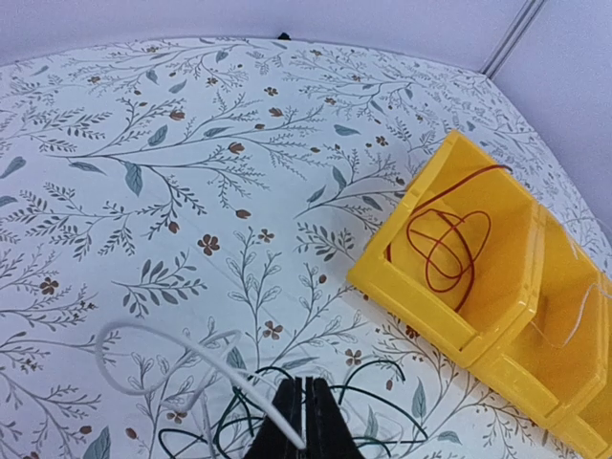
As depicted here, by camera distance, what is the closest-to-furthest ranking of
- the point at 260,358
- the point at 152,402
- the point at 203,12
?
the point at 152,402
the point at 260,358
the point at 203,12

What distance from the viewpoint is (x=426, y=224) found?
30.9 cm

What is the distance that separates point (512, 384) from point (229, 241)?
25.4 cm

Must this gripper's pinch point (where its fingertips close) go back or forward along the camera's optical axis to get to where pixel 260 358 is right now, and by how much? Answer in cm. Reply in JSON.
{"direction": "forward", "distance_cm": 11.2}

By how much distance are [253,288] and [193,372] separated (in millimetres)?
74

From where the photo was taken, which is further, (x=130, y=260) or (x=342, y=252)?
(x=342, y=252)

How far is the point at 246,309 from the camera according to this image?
8.69 inches

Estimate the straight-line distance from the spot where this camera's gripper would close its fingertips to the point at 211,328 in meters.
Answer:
0.13

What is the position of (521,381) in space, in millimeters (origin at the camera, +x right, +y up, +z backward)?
(174, -124, -200)

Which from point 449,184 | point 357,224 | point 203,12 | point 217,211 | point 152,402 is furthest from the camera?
point 203,12

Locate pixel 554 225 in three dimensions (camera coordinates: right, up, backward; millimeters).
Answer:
(254, 0, -263)

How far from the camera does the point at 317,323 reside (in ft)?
0.75

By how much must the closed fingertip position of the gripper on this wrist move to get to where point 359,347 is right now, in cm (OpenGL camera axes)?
(4.1, -3.9, -13.4)

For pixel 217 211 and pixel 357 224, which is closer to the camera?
pixel 217 211

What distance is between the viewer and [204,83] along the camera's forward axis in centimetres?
33.8

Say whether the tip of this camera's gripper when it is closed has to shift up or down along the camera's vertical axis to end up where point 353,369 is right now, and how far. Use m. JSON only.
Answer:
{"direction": "down", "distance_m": 0.052}

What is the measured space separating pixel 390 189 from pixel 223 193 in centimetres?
16.8

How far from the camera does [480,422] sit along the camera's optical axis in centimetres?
21.5

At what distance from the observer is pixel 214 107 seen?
1.048ft

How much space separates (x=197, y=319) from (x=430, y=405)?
18.8 cm

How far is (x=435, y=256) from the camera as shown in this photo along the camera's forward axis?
29.0cm

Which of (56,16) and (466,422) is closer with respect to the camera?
(466,422)

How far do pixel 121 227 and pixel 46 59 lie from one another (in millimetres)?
304

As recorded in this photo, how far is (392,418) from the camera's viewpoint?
0.20 m

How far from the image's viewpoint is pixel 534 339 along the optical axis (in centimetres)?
27.3

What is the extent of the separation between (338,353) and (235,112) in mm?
253

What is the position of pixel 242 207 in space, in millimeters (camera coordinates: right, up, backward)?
(-50, 15, -265)
